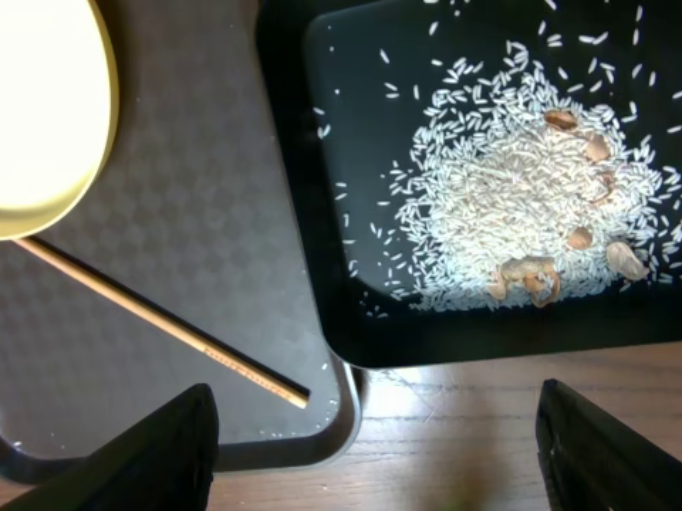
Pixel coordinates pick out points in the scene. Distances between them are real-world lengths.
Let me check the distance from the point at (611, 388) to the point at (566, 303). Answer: 66 millimetres
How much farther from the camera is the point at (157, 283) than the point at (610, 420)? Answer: 225 millimetres
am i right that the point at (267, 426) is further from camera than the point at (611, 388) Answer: Yes
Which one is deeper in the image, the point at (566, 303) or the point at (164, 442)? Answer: The point at (566, 303)
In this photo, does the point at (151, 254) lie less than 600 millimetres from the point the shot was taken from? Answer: Yes
